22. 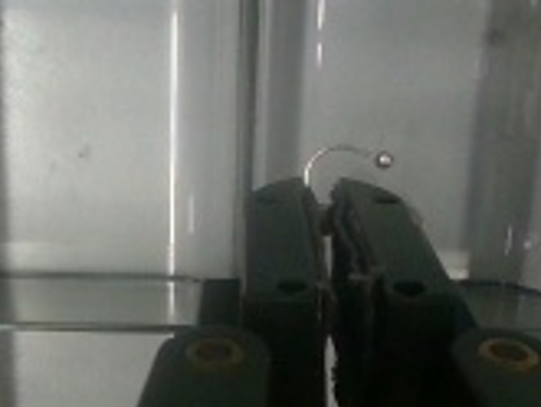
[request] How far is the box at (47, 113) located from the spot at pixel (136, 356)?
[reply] 1.9 inches
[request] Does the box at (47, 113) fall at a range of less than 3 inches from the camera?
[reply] no
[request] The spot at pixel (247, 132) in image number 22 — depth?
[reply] 5.1 inches
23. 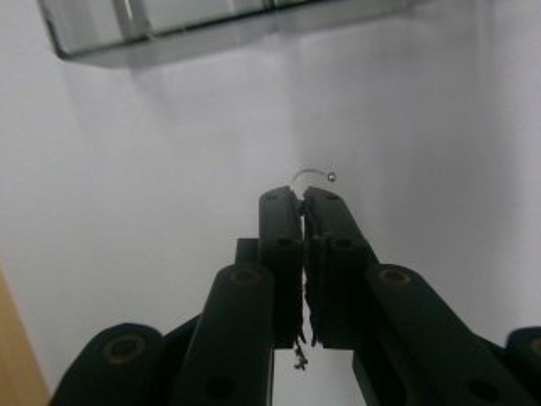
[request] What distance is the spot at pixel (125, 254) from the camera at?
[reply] 6.4 inches
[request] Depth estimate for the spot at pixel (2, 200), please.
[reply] 6.0 inches
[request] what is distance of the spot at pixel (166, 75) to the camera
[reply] 5.6 inches
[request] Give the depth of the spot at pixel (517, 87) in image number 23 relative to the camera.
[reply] 5.8 inches
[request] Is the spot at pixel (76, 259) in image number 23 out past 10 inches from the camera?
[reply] no
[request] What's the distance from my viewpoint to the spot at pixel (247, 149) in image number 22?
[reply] 5.1 inches
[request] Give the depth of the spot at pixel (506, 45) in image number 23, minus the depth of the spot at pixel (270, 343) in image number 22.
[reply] 2.5 inches
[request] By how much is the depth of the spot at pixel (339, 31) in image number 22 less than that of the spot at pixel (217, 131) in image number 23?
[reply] 0.8 inches
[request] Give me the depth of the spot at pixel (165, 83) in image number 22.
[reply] 5.0 inches
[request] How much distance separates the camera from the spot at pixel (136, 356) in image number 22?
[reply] 5.4 inches
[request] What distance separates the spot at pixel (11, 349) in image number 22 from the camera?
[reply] 5.4 inches
